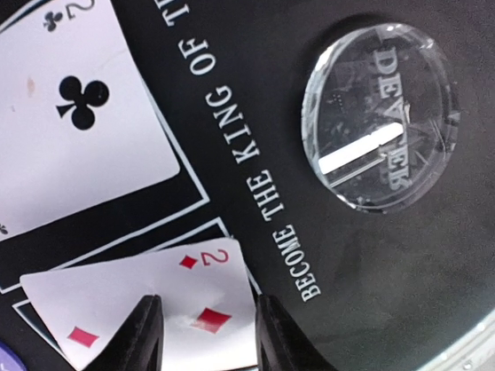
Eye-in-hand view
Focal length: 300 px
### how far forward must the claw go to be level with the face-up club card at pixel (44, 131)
11 mm

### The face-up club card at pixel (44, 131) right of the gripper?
No

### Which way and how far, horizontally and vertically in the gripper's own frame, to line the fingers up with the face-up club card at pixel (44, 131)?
Left: 47 mm, up: 59 mm

